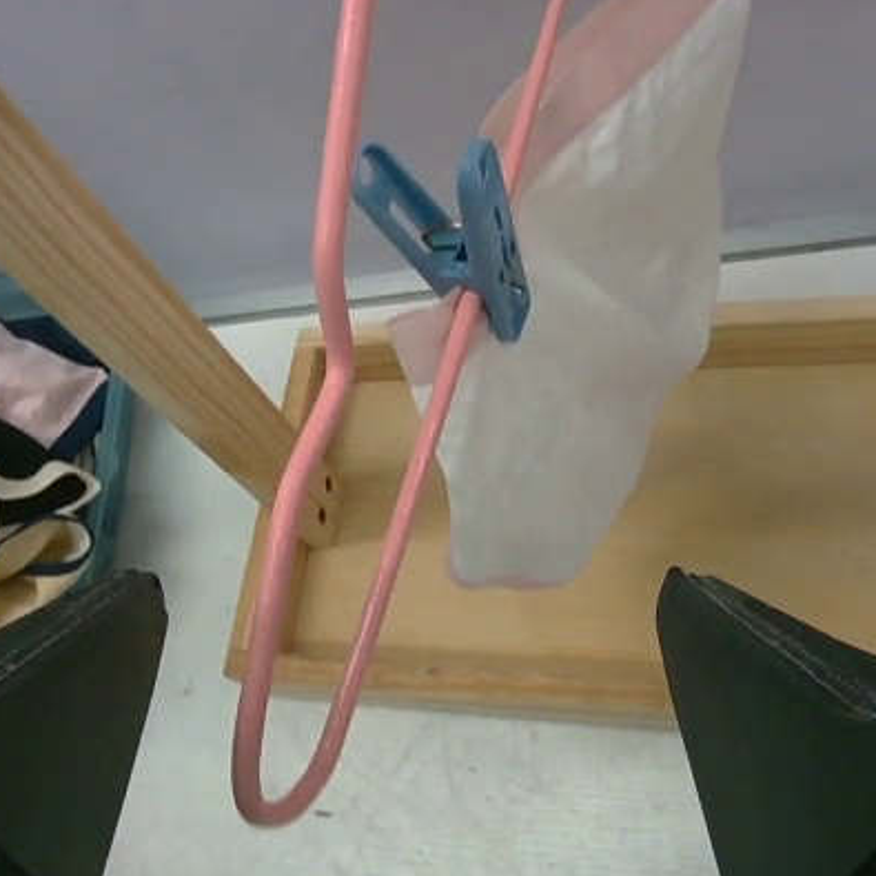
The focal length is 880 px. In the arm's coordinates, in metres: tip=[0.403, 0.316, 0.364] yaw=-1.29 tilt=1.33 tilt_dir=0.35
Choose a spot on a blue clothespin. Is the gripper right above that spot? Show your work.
Blue clothespin: at (471, 256)
Spot straight below the gripper: (606, 792)
Gap right in the image ≈ 0.017 m (measured in the arm's xy plane; from this camera angle, the point appears left of the landing spot)
Gap up in the image ≈ 0.065 m
Image right, in the arm's axes = (cos(yaw), sin(yaw)) = (cos(-1.29), sin(-1.29)) = (0.277, -0.961)
Image up, in the arm's axes = (-sin(yaw), cos(yaw)) = (0.961, 0.277)
Move = gap right · image right + gap up · image up = 0.017 · (0.277, -0.961) + 0.065 · (0.961, 0.277) = (0.067, 0.002) m
Goal = tip + move = (0.403, 0.316) + (0.067, 0.002) = (0.470, 0.318) m
Length of the move = √(0.067² + 0.002²) = 0.067 m
Lined up (within 0.02 m)? 0.067 ≥ 0.02, so no
